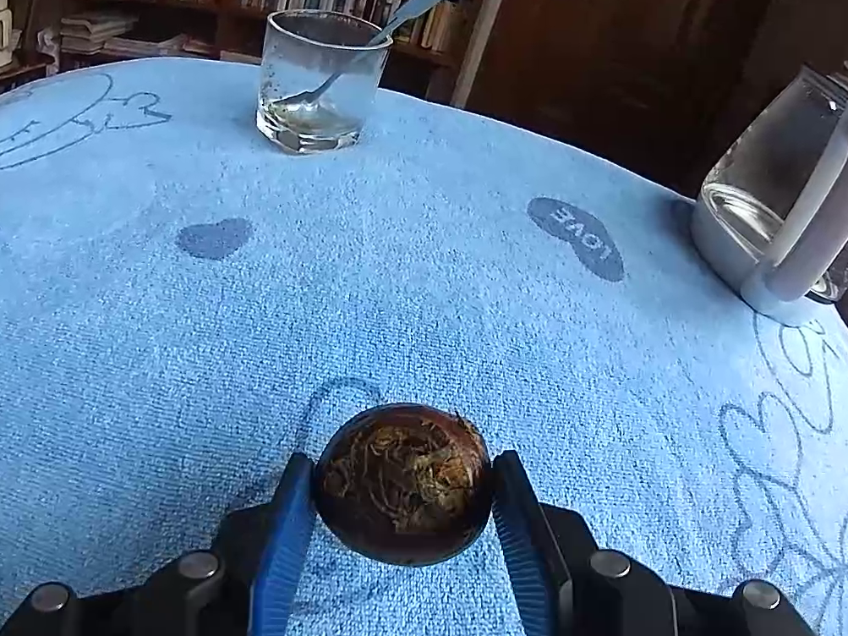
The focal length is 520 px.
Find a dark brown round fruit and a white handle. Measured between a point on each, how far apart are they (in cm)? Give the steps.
Dark brown round fruit: at (402, 478), depth: about 10.7 cm
White handle: at (824, 218), depth: about 23.0 cm
Gap in the image plane: about 27.2 cm
Depth gap = 23.0 - 10.7 = 12.3 cm
Total distance = sqrt(gap in the image plane^2 + depth gap^2) = sqrt(27.2^2 + 12.3^2) = 29.9 cm
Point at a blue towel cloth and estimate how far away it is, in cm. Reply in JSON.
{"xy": [68, 337], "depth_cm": 15.5}
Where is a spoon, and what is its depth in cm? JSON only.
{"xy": [298, 104], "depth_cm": 28.4}
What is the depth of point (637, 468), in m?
0.187
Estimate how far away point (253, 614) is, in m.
0.067
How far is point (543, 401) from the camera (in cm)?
19.9
